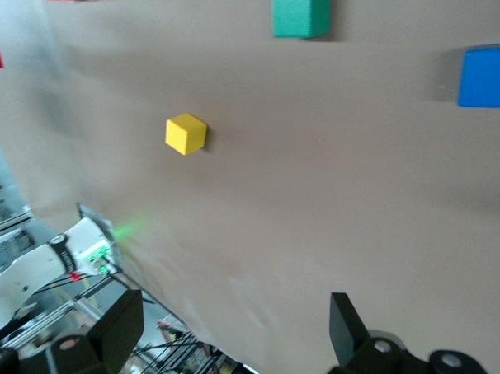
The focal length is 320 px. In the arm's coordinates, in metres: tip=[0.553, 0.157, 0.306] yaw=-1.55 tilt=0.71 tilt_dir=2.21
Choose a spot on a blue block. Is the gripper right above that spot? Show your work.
Blue block: pixel (492, 70)
Going straight down, the gripper lands at: (394, 130)
Offset right in the picture ≈ 0.079 m
Offset up in the picture ≈ 0.083 m
Picture right, in the arm's axes = (cos(yaw), sin(yaw)) = (cos(-1.55), sin(-1.55)) = (0.021, -1.000)
Picture up, in the arm's axes = (-sin(yaw), cos(yaw)) = (1.000, 0.021)
Move = offset right · picture right + offset up · picture up = 0.079 · (0.021, -1.000) + 0.083 · (1.000, 0.021) = (0.085, -0.077) m
New position = tip + move = (0.553, 0.157) + (0.085, -0.077) = (0.638, 0.080) m
Length of the move = √(0.085² + (-0.077)²) = 0.115 m
Lined up (within 0.02 m)? 0.115 ≥ 0.02, so no
